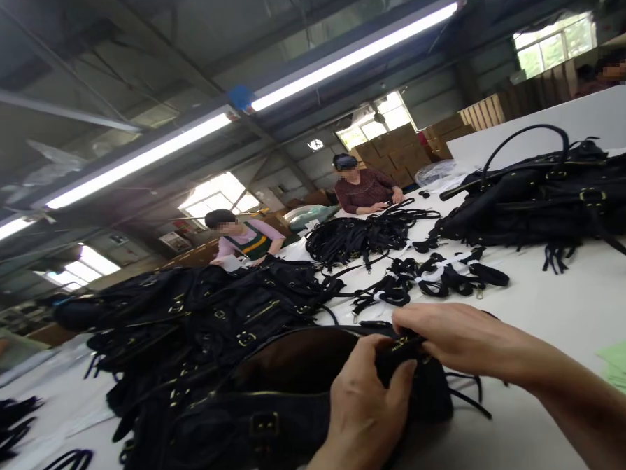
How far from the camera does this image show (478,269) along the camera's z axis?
46.9 cm

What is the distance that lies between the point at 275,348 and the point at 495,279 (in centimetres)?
48.5

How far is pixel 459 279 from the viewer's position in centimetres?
47.4

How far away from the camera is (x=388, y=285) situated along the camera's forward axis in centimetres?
60.9

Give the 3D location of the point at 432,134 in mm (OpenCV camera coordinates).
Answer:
(2485, -2743, 4215)

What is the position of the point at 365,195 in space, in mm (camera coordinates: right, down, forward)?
(433, -418, 1743)

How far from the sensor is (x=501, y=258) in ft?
1.612

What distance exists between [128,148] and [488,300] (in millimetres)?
1765

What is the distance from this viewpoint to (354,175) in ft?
5.418

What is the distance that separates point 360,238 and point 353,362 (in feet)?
2.712

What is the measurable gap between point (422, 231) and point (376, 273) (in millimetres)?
345

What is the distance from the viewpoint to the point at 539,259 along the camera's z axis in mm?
430

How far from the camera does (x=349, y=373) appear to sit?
218 millimetres

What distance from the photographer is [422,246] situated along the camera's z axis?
29.14 inches

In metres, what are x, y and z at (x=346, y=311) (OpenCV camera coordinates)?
(0.099, 0.298, 0.627)

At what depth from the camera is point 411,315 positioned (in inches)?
8.54
